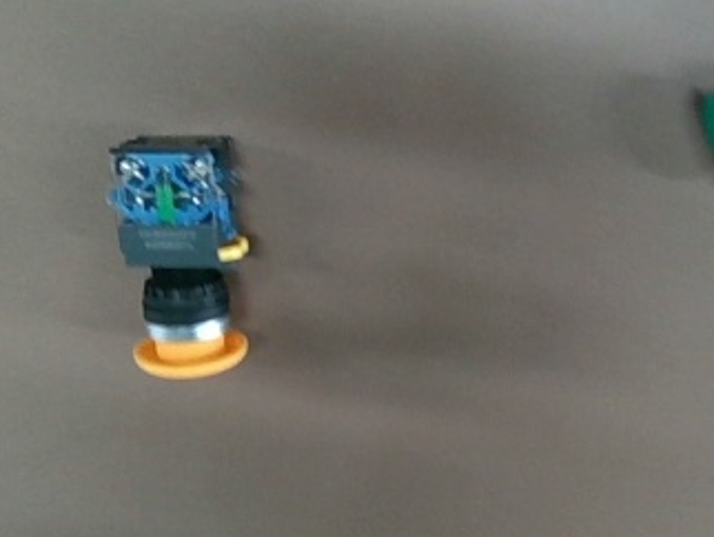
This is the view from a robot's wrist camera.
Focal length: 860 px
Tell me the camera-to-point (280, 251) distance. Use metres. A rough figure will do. About 0.31 metres.
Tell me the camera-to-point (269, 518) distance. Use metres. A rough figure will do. About 0.35 metres.
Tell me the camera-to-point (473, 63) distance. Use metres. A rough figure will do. About 0.28 metres.
